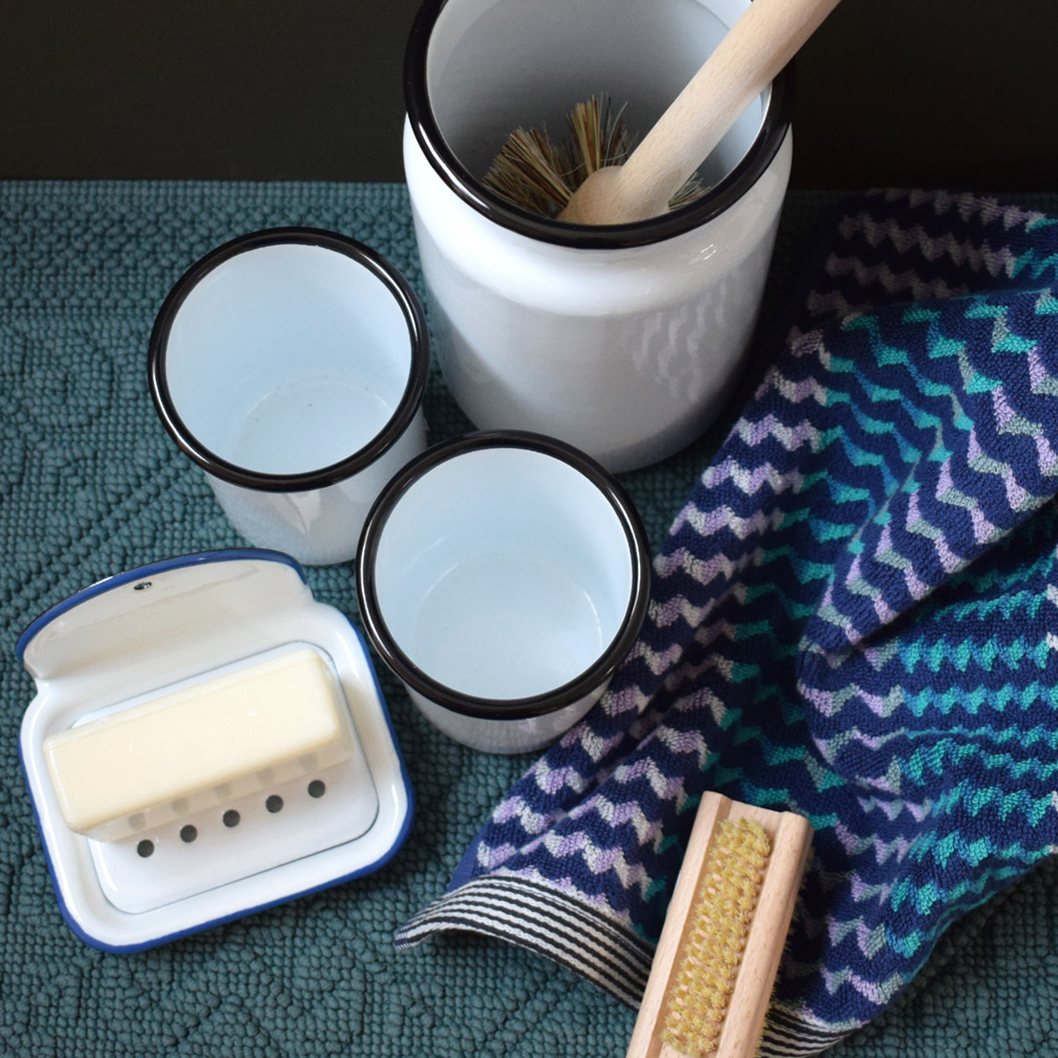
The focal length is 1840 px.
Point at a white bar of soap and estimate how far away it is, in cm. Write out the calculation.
Position in the image: (200, 746)
Opposite edges: (56, 794), (344, 697)
Apparent span = sqrt((344 - 56)^2 + (794 - 697)^2) = 304 px
True span: about 9.5 cm
Distance from the camera = focal length * true span / apparent span = 1840 * 9.5 / 304 = 57.5 cm
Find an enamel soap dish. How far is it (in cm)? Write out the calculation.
Position in the image: (227, 819)
Opposite edges: (166, 562), (242, 914)
Apparent span = sqrt((242 - 166)^2 + (914 - 562)^2) = 360 px
True span: about 11.8 cm
Distance from the camera = focal length * true span / apparent span = 1840 * 11.8 / 360 = 60.3 cm
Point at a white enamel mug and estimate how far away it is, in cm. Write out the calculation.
Position in the image: (292, 383)
Opposite edges: (273, 231), (317, 564)
Apparent span = sqrt((317 - 273)^2 + (564 - 231)^2) = 336 px
True span: about 11.1 cm
Distance from the camera = focal length * true span / apparent span = 1840 * 11.1 / 336 = 60.8 cm
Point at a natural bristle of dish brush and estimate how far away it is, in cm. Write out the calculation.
Position in the image: (566, 160)
Opposite edges: (481, 180), (695, 178)
Apparent span = sqrt((695 - 481)^2 + (180 - 178)^2) = 214 px
True span: about 6.7 cm
Distance from the camera = focal length * true span / apparent span = 1840 * 6.7 / 214 = 57.6 cm
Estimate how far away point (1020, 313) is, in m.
0.56
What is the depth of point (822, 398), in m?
0.61
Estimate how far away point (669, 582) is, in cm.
60.0
